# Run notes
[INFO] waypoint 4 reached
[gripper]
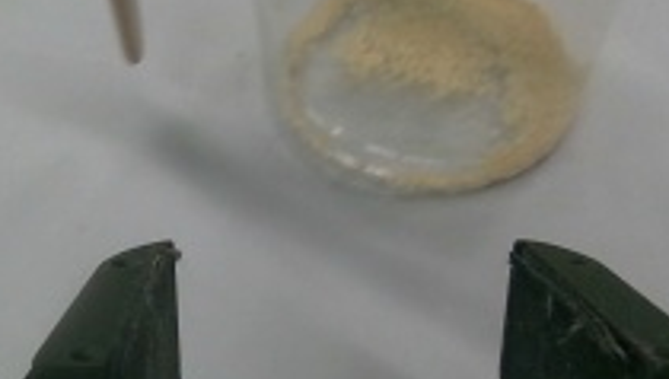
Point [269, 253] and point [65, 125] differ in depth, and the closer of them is point [269, 253].
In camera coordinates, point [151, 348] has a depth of 80 mm.
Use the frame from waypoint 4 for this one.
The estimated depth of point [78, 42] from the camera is 199 mm.
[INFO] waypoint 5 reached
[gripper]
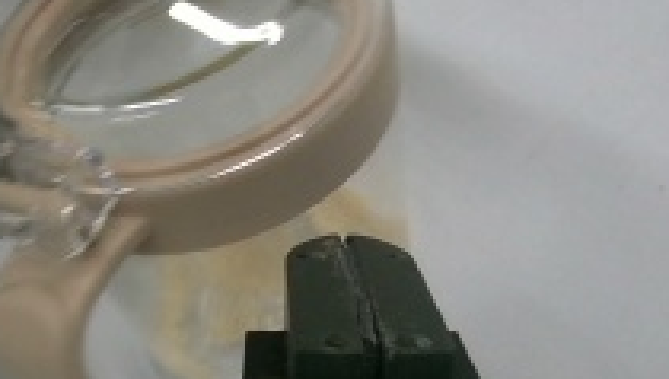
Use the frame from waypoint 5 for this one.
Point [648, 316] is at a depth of 182 mm.
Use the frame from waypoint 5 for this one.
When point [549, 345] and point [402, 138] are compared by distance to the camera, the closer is point [549, 345].
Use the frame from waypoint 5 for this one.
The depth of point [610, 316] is 183 mm.
